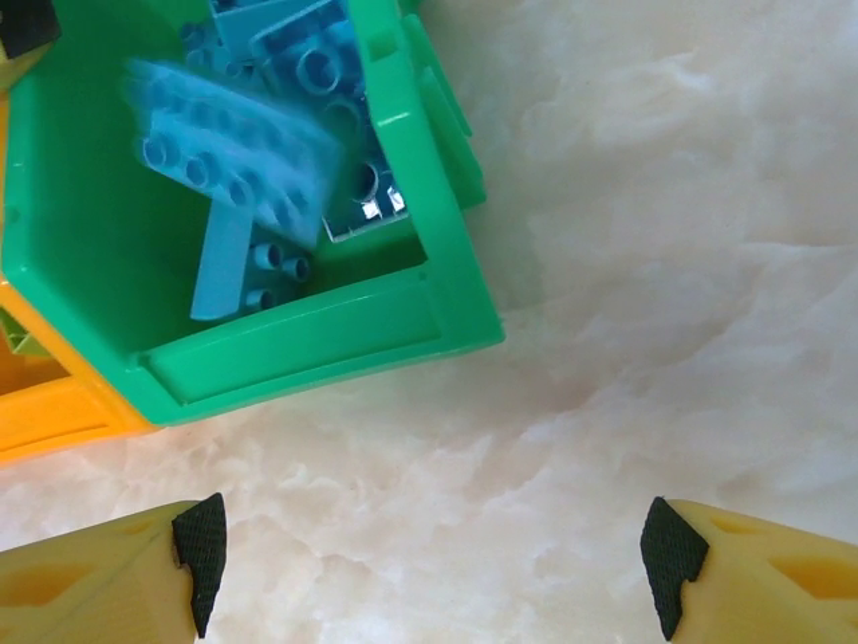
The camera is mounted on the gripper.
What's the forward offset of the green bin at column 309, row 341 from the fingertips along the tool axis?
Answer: Close to 63 mm.
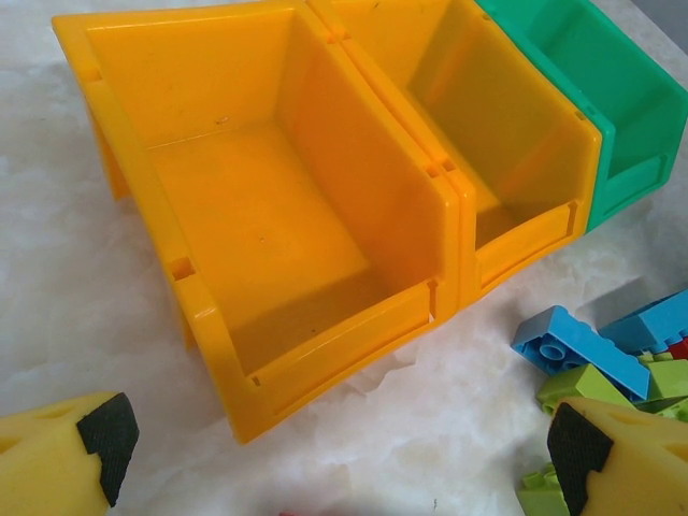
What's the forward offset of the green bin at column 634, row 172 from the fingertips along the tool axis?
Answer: Close to 231 mm.
